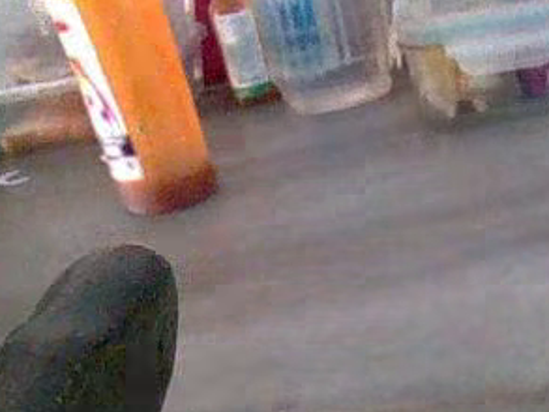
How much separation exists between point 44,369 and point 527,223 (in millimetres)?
258

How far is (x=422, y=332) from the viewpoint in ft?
0.83

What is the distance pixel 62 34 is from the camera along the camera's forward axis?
14.57 inches

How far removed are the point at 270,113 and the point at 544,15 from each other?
194 millimetres

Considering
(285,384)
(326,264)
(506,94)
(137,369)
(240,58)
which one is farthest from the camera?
(240,58)

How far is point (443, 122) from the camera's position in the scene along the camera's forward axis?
0.42 metres

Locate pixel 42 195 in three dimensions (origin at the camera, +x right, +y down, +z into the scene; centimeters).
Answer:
(-13.3, -0.6, 46.1)

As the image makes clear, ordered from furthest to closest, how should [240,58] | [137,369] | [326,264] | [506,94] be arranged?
[240,58] > [506,94] > [326,264] > [137,369]

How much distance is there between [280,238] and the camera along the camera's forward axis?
34.1cm

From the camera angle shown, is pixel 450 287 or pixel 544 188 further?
pixel 544 188

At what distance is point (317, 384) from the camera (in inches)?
9.51

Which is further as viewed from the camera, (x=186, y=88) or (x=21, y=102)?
(x=21, y=102)

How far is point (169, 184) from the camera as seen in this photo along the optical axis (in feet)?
1.28

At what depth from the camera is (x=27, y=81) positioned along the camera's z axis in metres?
0.54

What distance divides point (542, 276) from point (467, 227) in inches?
2.04

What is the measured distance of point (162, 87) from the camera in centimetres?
37.7

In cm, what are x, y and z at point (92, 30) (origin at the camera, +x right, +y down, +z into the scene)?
(-8.0, -7.8, 35.9)

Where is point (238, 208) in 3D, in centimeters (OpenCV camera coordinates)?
(-1.6, 0.1, 38.1)

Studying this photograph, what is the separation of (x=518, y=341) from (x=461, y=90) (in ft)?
0.59

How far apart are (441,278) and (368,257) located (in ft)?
0.12

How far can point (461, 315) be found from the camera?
254mm

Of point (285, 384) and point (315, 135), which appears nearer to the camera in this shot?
point (285, 384)

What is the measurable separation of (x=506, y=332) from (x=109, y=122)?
8.74 inches
